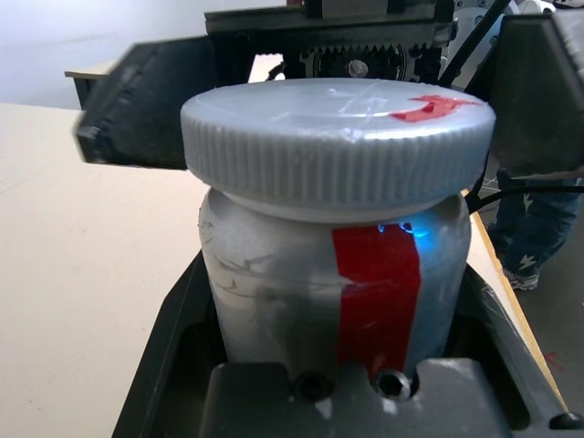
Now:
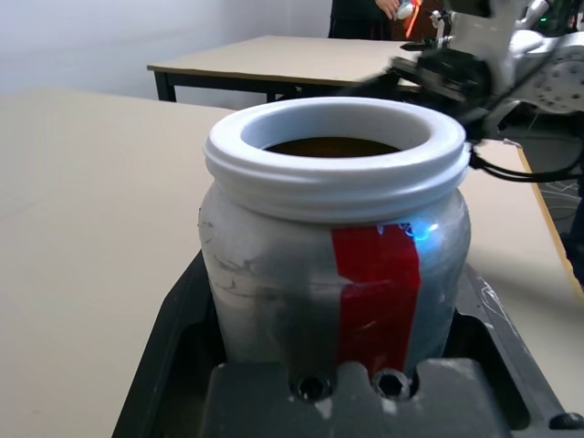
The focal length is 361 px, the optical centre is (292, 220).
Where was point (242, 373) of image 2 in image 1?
on the gripper
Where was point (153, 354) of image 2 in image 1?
on the gripper
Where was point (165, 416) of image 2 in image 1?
on the gripper
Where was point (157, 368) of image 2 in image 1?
on the gripper
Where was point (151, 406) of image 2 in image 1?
on the gripper
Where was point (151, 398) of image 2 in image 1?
on the gripper
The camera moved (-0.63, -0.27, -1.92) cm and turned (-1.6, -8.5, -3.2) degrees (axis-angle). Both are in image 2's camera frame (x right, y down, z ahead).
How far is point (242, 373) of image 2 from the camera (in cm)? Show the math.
Same point in image 1: it moves with the camera, so can't triangulate
Depth by eye ~ 6.3 cm
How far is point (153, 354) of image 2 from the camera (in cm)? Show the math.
Same point in image 1: it moves with the camera, so can't triangulate
Depth by eye ~ 7.4 cm
